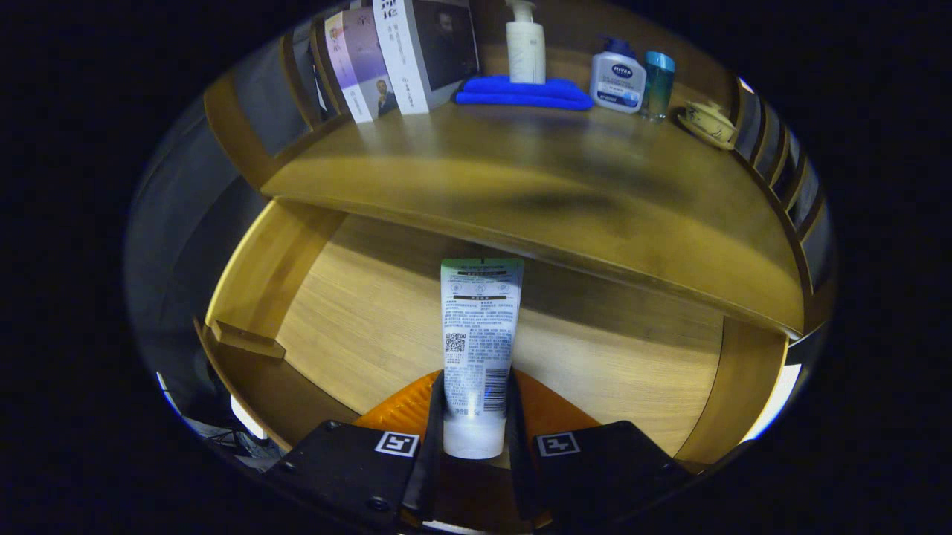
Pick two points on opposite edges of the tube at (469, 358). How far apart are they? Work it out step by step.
Physical size ≈ 3.5 cm
Edge pixels: (444, 358), (511, 358)
Size in pixels = 511 - 444 = 67 px
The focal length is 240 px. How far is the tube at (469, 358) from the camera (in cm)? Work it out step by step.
Distance = focal length * physical size / size in pixels = 240 * 3.5 / 67 = 12.5 cm
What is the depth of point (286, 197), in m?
0.151
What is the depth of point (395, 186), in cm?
13.0
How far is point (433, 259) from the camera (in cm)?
23.4
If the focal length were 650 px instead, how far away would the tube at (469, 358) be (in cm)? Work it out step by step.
Distance = focal length * physical size / size in pixels = 650 * 3.5 / 67 = 34.0 cm
